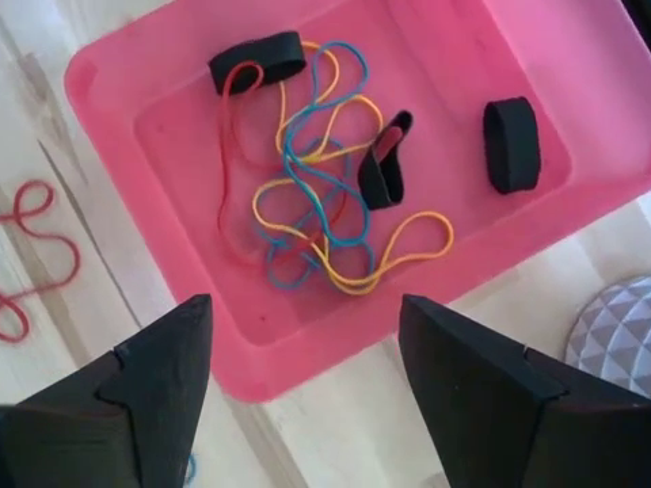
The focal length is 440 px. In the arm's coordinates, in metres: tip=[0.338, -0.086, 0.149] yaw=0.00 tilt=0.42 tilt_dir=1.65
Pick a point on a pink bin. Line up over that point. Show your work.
Pink bin: at (460, 53)
Where the gripper would land: (299, 290)
Error right in the image ≈ 0.101 m
Error up in the image ≈ 0.150 m
Image right, in the arm's axes = (cos(yaw), sin(yaw)) = (cos(0.00), sin(0.00)) = (1.000, 0.000)
Image up, in the arm's axes = (-sin(yaw), cos(yaw)) = (0.000, 1.000)
Move = error right × image right + error up × image up = 0.101 × (1.000, 0.000) + 0.150 × (0.000, 1.000) = (0.101, 0.150) m
Target = tip + move = (0.338, -0.086) + (0.101, 0.150) = (0.439, 0.064) m
Distance to move = √(0.101² + 0.150²) = 0.181 m
Already lined up (within 0.02 m)? 0.181 ≥ 0.02, so no
